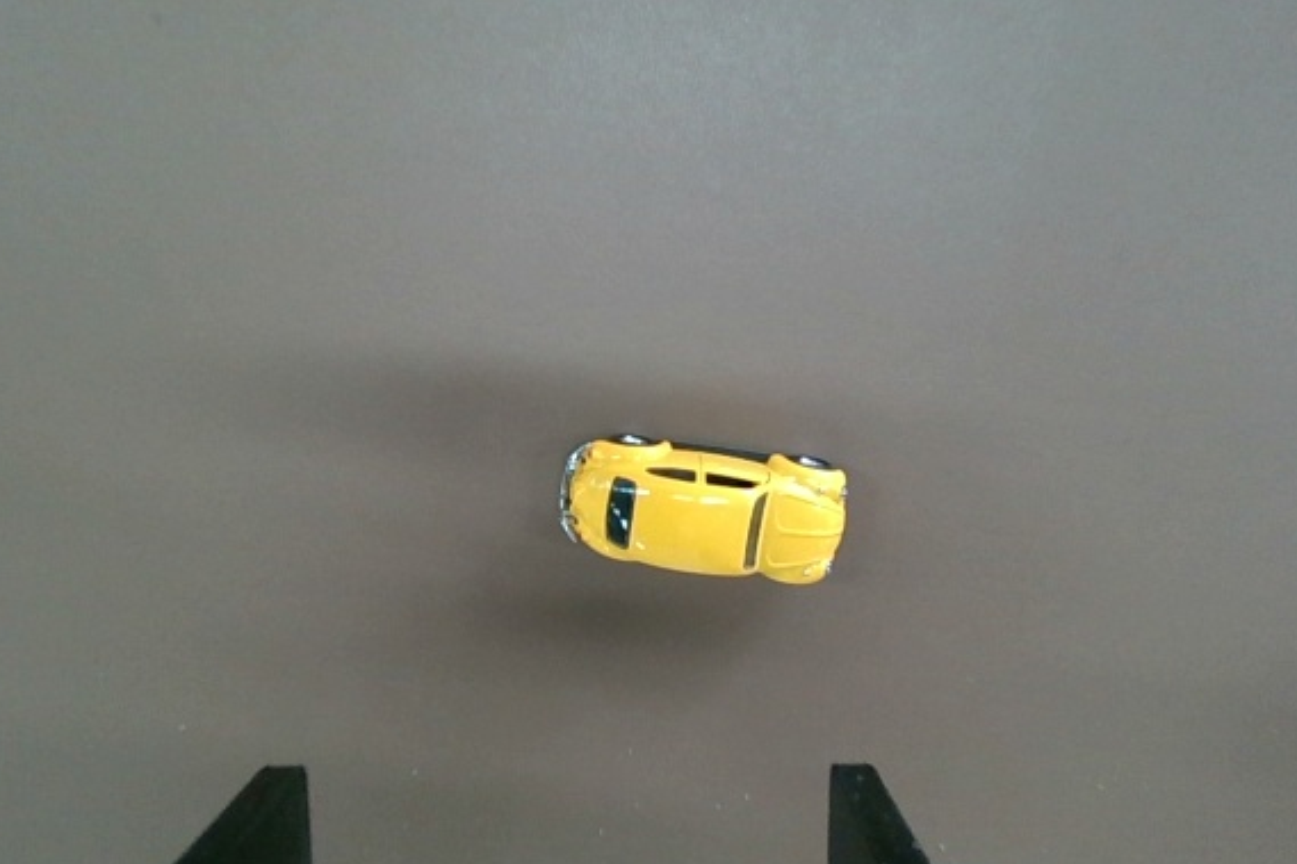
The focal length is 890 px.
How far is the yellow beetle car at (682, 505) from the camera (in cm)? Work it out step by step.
True size ≈ 10.8 cm
Endpoints: (562, 491), (845, 526)
Size in the image = √((845 − 562)² + (526 − 491)²) = 285 px
Distance from the camera = focal length × true size ÷ size in the image = 890 × 10.8 ÷ 285 = 33.7 cm
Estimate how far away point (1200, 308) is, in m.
0.33
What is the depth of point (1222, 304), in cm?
33.2
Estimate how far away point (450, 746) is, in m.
0.38
